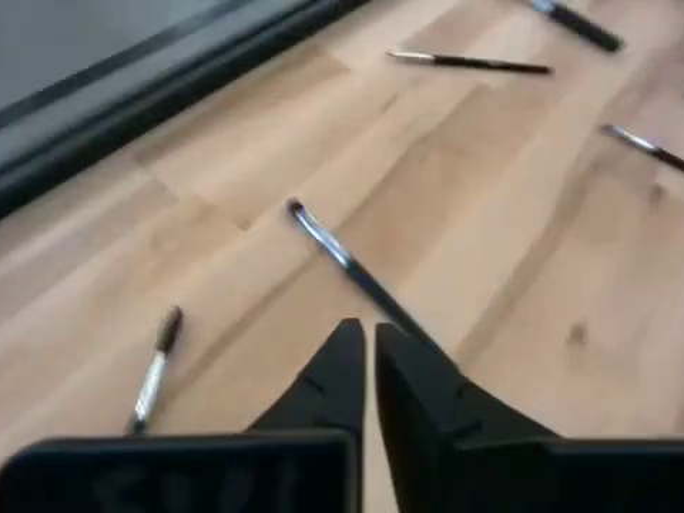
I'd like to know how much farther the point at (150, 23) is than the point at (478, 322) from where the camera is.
Approx. 100 mm.
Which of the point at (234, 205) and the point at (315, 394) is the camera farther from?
The point at (234, 205).
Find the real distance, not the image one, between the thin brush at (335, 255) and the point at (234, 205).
Approx. 67 mm.
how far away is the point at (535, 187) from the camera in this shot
Approx. 312 mm.
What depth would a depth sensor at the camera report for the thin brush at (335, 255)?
Approx. 258 mm.
